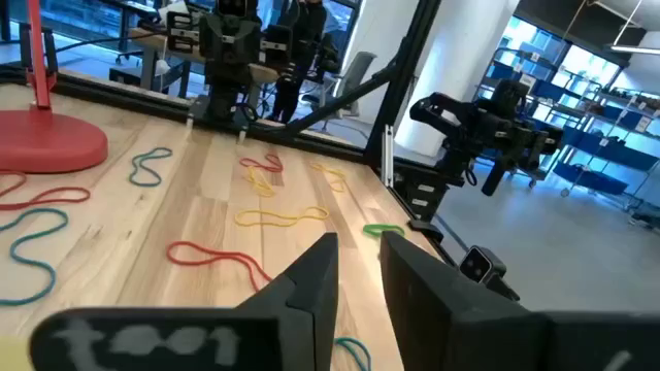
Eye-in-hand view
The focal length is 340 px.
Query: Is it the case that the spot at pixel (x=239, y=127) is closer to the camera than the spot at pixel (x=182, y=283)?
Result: no
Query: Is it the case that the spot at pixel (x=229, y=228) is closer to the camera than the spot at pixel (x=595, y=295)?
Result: yes
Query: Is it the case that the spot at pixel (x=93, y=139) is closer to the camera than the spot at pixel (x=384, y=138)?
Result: yes
